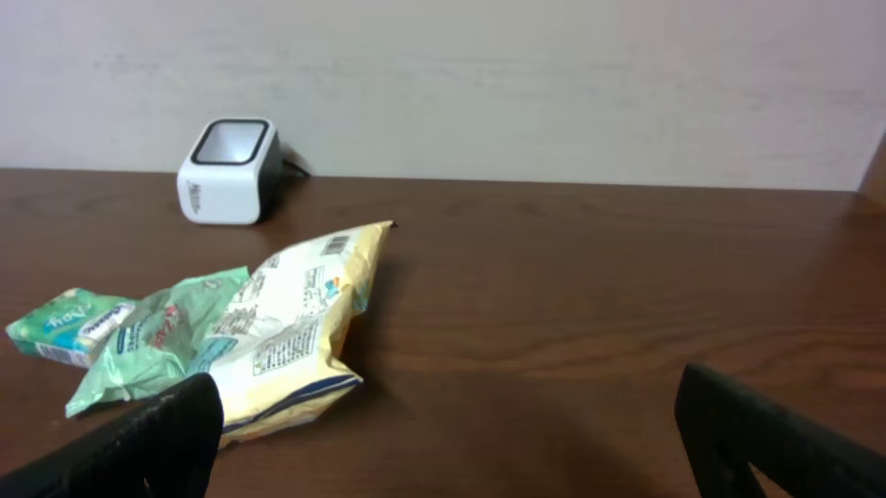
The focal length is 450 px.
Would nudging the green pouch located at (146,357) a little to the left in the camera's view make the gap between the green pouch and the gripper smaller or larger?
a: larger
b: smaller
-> a
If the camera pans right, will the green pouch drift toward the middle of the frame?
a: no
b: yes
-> a
